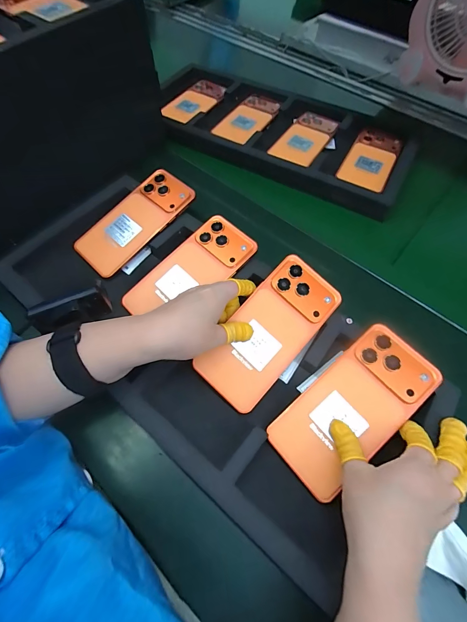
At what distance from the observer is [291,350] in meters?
0.322

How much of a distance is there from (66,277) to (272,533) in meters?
0.343

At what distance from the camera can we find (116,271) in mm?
375

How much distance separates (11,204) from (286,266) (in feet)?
1.209

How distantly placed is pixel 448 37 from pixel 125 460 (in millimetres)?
910

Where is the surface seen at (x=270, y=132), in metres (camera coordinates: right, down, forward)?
(0.068, -0.326, 0.538)

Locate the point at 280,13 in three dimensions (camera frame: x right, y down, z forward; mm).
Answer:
(178, -1119, 1077)

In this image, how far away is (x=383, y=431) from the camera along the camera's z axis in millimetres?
292

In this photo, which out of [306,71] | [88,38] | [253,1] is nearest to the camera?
[88,38]

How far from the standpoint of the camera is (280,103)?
56.4 centimetres

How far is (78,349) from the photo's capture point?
24.8cm

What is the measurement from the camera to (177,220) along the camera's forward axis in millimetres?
393

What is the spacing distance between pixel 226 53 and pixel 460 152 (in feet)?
2.006

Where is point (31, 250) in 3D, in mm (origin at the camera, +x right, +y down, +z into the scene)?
(-255, -77, 369)

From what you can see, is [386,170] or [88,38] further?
[386,170]

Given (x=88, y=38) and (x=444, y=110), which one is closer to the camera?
(x=88, y=38)

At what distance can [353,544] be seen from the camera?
223 millimetres

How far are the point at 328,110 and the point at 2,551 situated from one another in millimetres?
716

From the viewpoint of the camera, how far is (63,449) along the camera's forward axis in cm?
26.5

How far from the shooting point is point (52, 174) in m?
0.389

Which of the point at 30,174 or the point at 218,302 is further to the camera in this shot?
the point at 30,174

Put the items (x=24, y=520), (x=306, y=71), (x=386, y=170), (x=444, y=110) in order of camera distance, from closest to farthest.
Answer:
(x=24, y=520), (x=386, y=170), (x=444, y=110), (x=306, y=71)

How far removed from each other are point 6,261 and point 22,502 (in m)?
0.276
